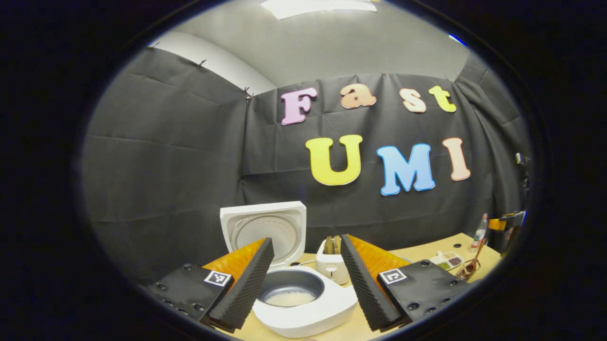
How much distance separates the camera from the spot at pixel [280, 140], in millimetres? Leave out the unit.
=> 695
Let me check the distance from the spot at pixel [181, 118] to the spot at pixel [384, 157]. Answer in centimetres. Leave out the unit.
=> 92.7
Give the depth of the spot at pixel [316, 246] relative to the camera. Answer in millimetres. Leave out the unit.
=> 536
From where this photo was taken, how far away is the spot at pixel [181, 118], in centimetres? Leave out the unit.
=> 52.7
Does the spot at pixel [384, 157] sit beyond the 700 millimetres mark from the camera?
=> nope
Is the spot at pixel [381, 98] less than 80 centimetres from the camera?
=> yep
